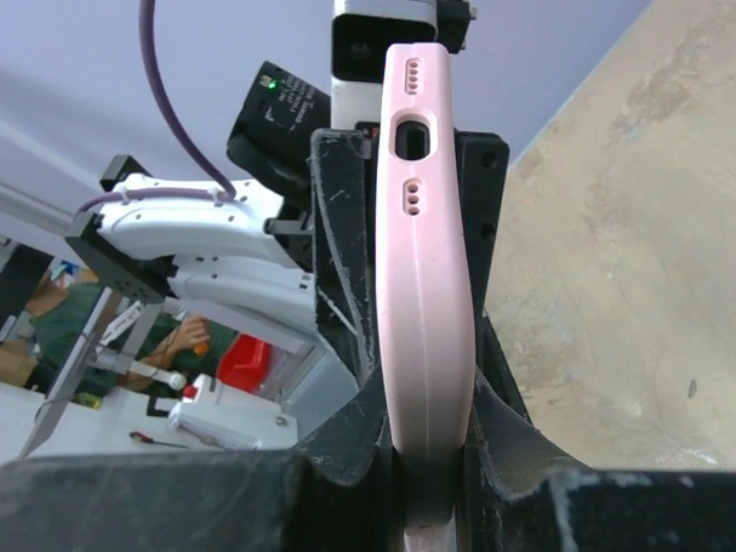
| the pink case located at (423, 291) estimated length | 8 centimeters |
